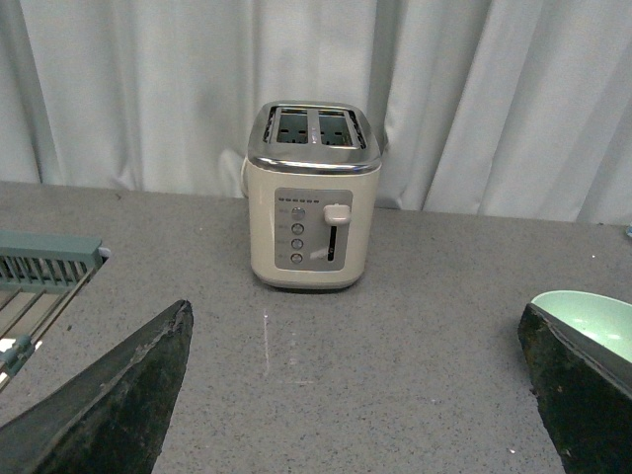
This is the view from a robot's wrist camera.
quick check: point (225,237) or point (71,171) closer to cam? point (225,237)
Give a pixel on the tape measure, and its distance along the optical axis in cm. Can't see any tape measure
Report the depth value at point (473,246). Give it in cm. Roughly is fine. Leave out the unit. 64
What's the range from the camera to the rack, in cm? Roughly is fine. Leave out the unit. 59
